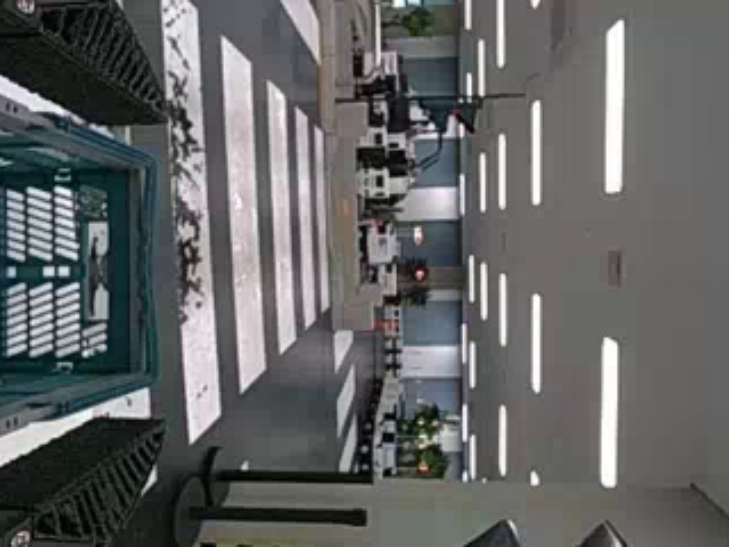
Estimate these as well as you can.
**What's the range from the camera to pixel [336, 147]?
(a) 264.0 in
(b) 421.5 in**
(a)

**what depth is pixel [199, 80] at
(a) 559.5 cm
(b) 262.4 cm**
(b)

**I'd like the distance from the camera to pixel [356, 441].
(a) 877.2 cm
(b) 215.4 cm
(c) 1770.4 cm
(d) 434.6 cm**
(a)

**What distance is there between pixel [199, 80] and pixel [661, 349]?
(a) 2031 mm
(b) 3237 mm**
(b)

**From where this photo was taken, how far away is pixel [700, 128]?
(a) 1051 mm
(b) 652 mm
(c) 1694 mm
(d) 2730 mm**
(d)

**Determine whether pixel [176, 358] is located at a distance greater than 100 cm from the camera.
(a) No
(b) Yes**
(b)

